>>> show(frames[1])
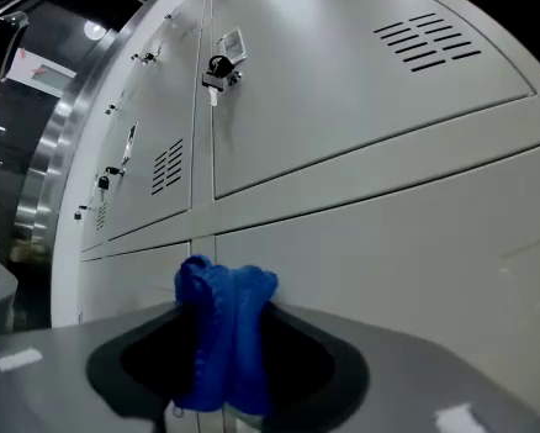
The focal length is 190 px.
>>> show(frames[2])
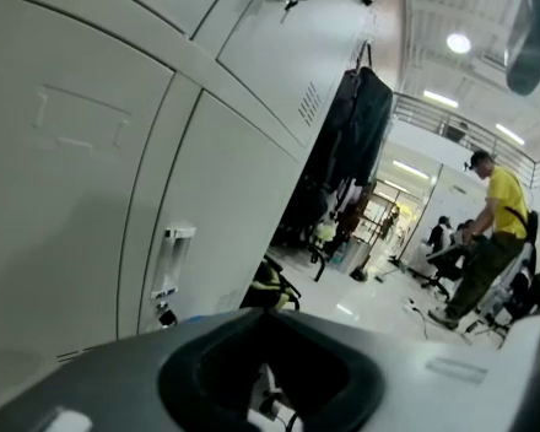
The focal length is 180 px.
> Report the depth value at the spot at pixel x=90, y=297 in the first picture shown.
28.4 cm
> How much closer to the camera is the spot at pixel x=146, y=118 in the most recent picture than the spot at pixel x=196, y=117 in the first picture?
7.8 cm
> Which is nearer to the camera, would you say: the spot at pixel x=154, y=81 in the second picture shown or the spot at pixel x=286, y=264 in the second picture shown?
the spot at pixel x=154, y=81 in the second picture shown
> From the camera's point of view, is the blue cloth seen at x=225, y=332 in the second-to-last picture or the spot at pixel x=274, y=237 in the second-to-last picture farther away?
the spot at pixel x=274, y=237 in the second-to-last picture
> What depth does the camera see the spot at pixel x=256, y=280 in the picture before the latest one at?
9.9 cm
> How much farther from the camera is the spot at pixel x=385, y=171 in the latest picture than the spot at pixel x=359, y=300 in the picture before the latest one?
321.7 cm
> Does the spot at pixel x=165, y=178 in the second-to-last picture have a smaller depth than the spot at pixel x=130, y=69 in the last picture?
no
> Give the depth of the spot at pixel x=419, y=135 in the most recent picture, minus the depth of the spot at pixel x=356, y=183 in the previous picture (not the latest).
278.7 cm
